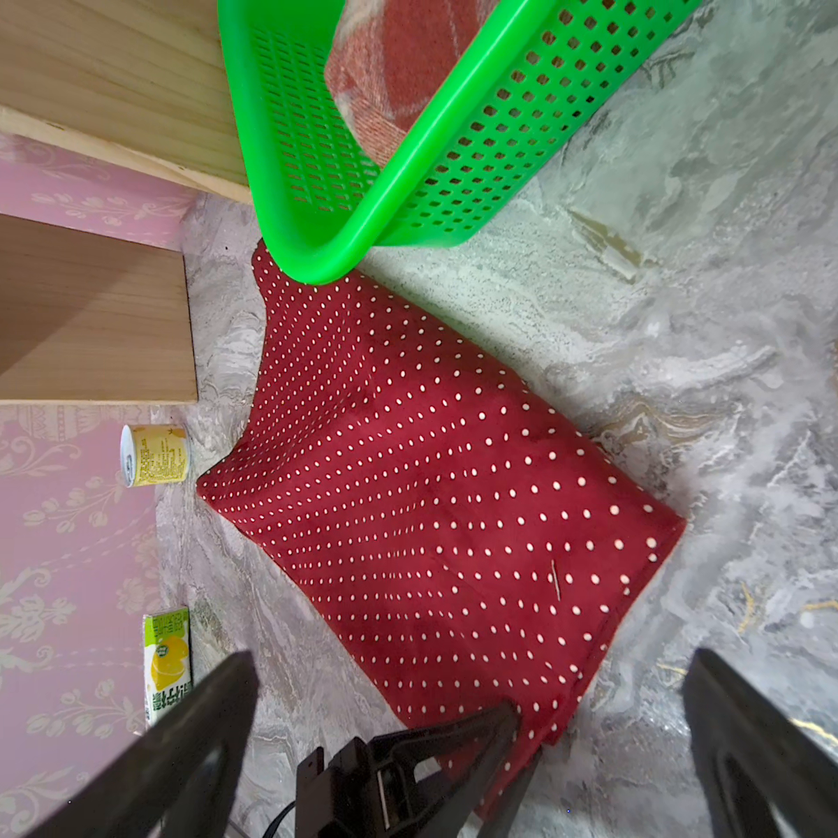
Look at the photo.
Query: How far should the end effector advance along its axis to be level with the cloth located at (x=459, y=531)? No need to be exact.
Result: about 143 millimetres
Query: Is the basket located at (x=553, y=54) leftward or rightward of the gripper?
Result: right
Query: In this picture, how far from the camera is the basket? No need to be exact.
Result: about 165 millimetres
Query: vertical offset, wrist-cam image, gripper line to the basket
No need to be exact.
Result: 119 millimetres up
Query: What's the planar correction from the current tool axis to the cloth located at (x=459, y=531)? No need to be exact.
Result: 3 millimetres to the left, then 84 millimetres down
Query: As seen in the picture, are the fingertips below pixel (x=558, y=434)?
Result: yes
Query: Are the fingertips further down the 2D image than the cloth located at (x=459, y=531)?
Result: yes
